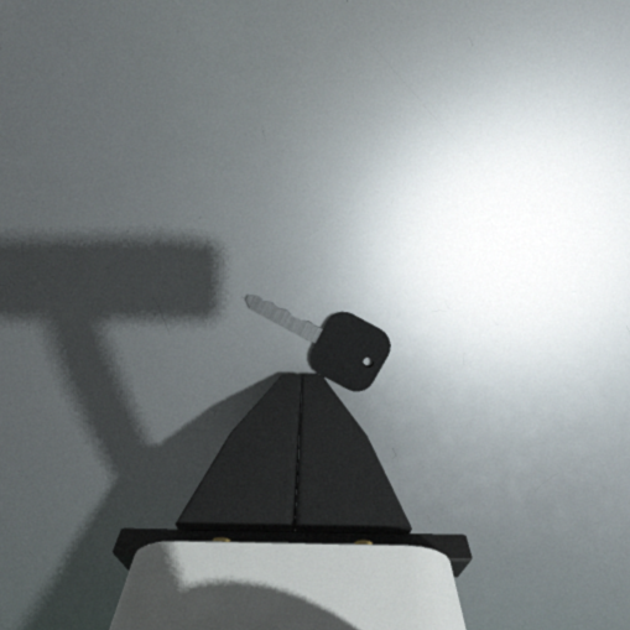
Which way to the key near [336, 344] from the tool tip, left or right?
right

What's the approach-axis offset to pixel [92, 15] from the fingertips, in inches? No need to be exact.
3 inches

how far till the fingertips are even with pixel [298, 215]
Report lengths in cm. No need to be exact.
4 centimetres

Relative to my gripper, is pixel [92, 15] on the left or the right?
left

